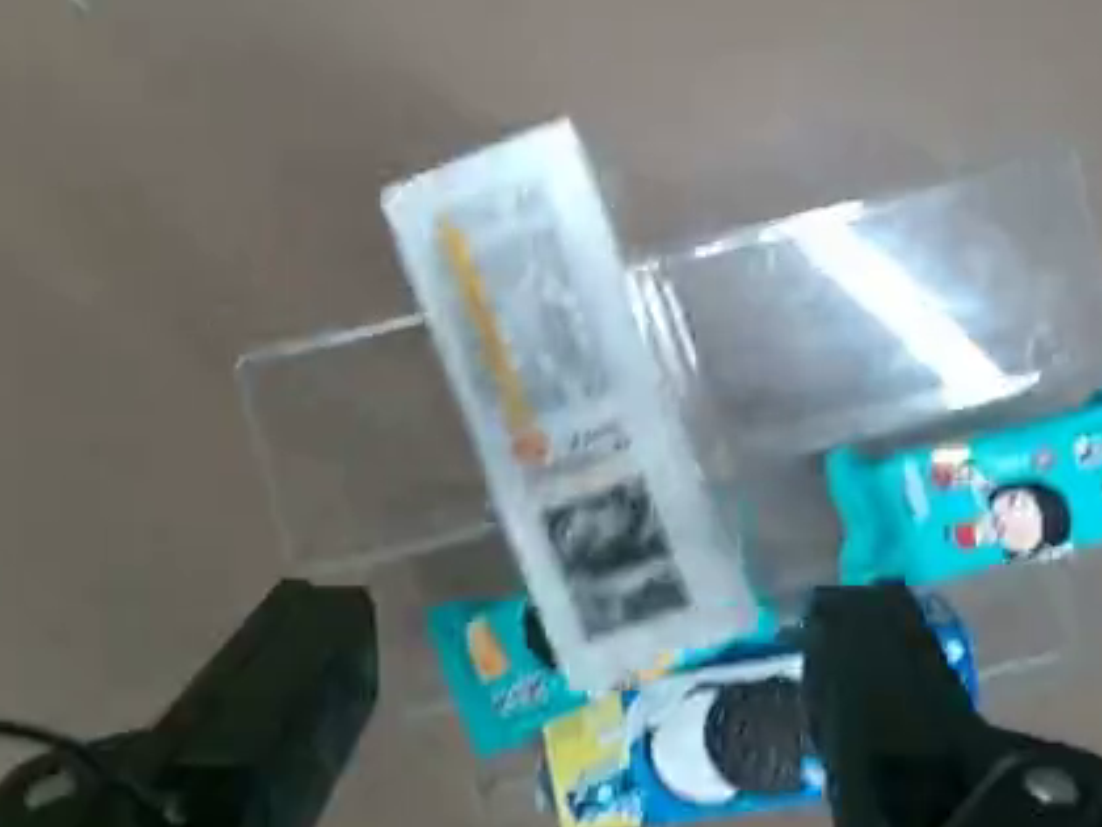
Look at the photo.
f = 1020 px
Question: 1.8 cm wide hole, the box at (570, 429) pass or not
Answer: No.

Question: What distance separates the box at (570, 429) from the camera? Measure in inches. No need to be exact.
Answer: Looks like 7 in.

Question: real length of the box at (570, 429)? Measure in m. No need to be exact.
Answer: It measures roughly 0.10 m.

